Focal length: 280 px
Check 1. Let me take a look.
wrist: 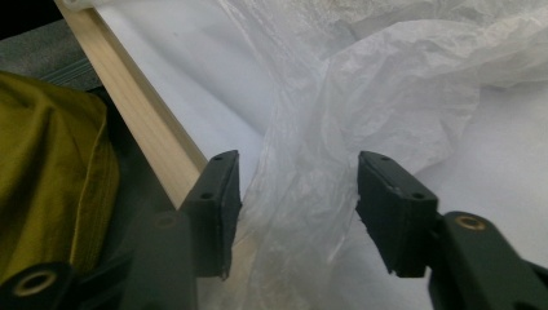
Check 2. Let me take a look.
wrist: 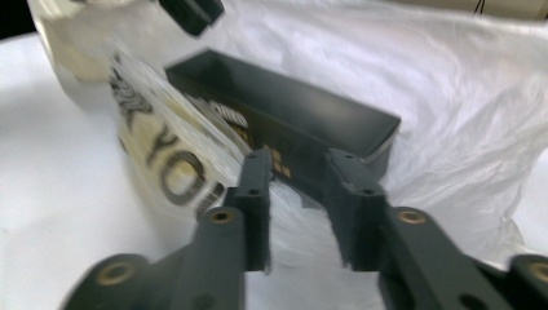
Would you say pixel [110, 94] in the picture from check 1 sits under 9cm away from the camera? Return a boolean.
false

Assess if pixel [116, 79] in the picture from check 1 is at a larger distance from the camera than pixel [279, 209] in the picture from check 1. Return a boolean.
true

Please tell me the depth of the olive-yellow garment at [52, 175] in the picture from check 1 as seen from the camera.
20.4cm.

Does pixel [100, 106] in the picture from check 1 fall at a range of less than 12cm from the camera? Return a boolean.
false

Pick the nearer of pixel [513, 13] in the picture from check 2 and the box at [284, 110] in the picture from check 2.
Pretty sure it's the box at [284, 110] in the picture from check 2.

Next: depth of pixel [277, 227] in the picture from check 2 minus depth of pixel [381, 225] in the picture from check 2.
by 9.7cm

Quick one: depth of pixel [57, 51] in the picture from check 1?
The camera is 142.0cm from pixel [57, 51] in the picture from check 1.

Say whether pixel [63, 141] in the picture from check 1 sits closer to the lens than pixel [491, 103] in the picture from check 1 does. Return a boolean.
false

